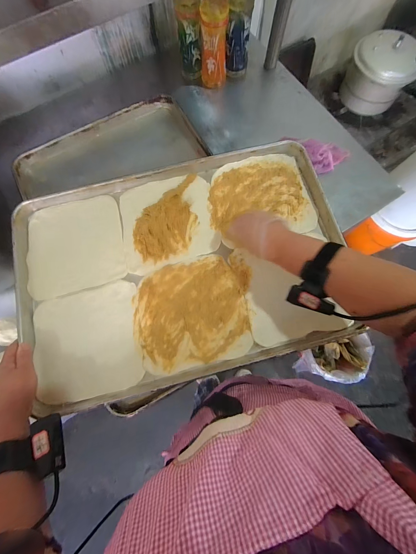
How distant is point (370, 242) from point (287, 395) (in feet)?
3.348

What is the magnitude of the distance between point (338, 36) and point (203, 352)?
1523 millimetres

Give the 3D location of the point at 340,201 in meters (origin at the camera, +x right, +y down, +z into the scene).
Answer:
(0.336, -0.192, 0.627)

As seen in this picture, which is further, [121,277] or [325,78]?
[325,78]

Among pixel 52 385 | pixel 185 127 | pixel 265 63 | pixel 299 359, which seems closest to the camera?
pixel 52 385

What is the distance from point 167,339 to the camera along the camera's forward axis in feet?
1.467

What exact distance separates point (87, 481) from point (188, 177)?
1400 millimetres

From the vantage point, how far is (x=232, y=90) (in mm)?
772

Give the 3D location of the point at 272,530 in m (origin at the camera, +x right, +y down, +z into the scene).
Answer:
(0.046, 0.182, 0.184)

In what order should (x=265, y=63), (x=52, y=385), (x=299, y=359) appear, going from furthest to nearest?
(x=299, y=359), (x=265, y=63), (x=52, y=385)

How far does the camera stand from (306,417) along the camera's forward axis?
258 millimetres

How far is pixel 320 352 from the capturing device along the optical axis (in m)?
1.130

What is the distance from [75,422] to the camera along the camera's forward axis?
117.7 cm

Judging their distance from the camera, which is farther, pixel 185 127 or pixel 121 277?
pixel 185 127

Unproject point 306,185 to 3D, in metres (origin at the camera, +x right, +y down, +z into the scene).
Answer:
(0.204, -0.190, 0.510)

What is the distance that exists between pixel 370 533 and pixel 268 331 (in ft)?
0.955

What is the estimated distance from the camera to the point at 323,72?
1.270m

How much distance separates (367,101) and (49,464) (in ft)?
5.186

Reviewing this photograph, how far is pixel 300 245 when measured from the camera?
1.188 ft

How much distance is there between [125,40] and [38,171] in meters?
0.509

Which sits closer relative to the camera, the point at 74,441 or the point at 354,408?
the point at 354,408

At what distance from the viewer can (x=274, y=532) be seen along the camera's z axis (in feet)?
0.599

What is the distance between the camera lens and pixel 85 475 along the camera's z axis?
1.160 meters
